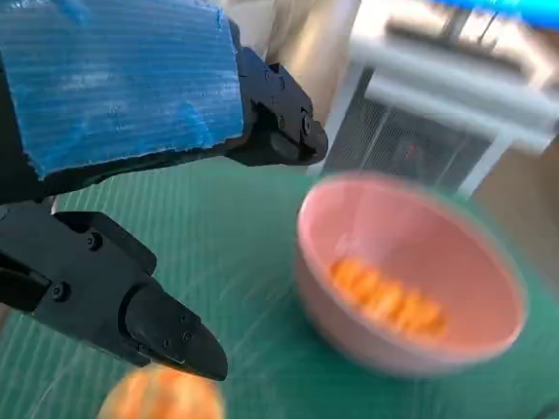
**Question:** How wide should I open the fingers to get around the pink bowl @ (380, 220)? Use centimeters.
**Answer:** 18.6

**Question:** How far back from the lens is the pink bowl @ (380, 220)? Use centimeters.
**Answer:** 40.3

